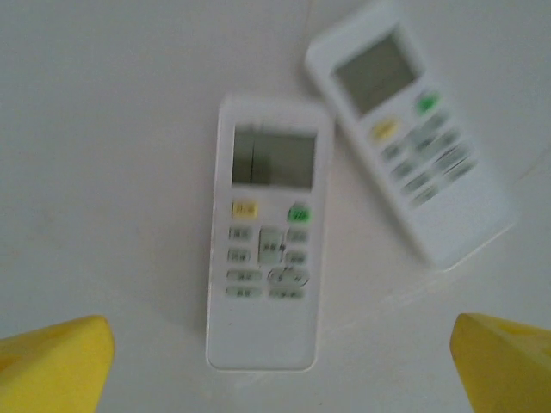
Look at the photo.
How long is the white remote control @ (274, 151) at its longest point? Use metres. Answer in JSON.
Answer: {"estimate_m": 0.136}
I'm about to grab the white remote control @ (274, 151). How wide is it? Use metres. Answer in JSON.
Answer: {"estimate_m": 0.054}
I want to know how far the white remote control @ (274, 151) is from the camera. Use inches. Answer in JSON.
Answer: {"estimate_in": 6.4}
